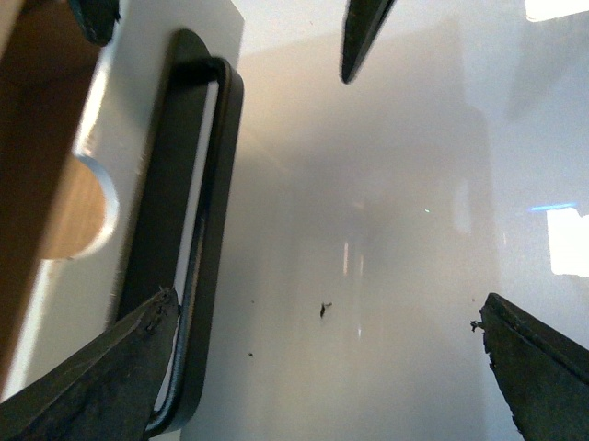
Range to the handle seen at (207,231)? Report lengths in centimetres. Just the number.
15.7

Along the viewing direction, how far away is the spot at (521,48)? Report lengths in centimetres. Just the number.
30.8

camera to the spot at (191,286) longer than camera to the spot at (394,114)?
No.

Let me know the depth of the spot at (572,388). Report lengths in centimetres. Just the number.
7.0

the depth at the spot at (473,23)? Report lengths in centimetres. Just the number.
33.9

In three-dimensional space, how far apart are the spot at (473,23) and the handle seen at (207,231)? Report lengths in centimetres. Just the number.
33.3

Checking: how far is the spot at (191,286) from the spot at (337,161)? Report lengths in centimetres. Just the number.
24.1

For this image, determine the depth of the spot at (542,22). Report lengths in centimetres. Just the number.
30.6

